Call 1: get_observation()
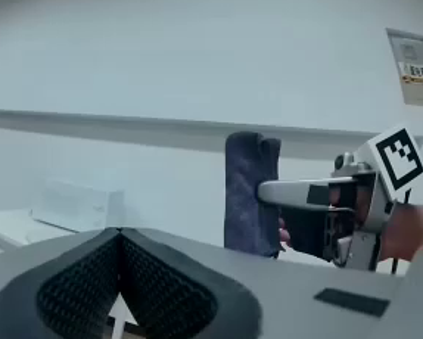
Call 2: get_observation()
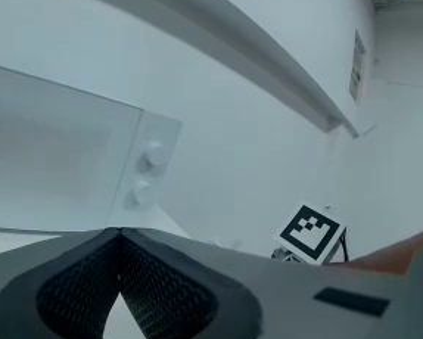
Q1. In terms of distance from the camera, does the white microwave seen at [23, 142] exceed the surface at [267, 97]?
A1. No.

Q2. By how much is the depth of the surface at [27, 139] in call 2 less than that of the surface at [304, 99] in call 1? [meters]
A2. 1.14 meters.

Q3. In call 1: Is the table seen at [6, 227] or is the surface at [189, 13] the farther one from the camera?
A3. The surface at [189, 13].

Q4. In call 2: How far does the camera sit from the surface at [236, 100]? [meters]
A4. About 1.12 meters.

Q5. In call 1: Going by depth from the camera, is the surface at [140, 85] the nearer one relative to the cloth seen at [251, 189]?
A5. No.

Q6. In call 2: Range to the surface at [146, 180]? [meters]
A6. About 0.41 meters.

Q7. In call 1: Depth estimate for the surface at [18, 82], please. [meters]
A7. About 1.28 meters.

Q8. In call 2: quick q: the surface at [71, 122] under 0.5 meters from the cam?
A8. Yes.

